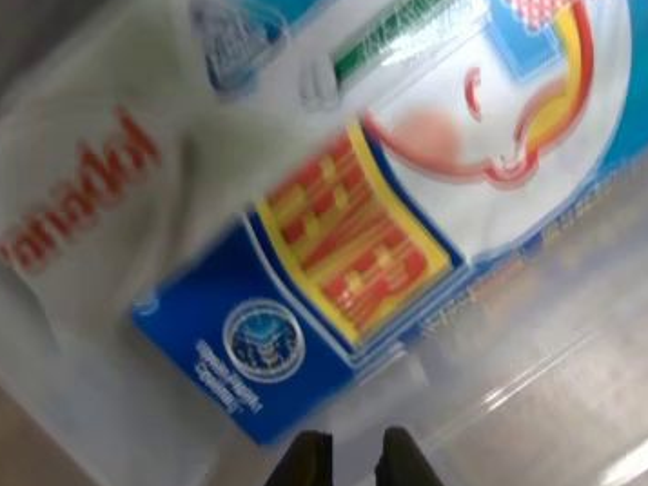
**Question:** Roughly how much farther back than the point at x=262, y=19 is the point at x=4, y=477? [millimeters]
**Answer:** 75 mm

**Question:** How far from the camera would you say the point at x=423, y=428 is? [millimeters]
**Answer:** 194 mm

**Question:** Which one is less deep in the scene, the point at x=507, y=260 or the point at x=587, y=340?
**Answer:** the point at x=507, y=260

